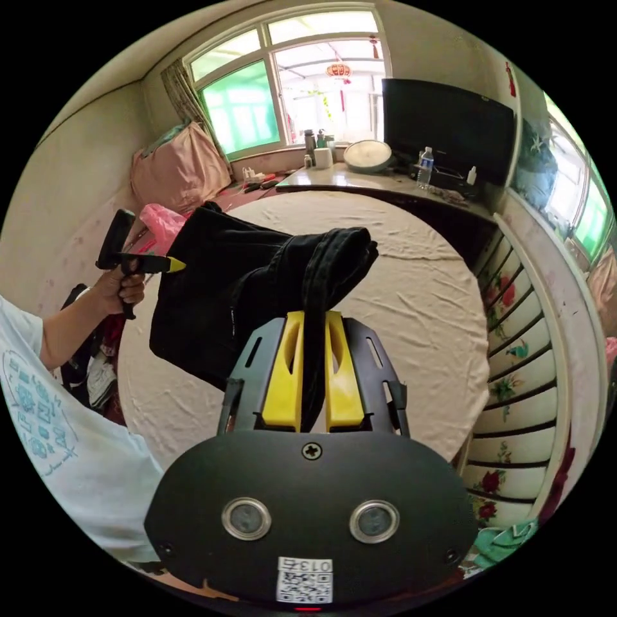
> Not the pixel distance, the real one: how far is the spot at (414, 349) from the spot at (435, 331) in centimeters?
8.8
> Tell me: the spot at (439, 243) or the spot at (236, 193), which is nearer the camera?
spot at (439, 243)
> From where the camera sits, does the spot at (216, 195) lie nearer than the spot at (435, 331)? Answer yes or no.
no
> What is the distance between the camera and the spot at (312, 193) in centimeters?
89.9
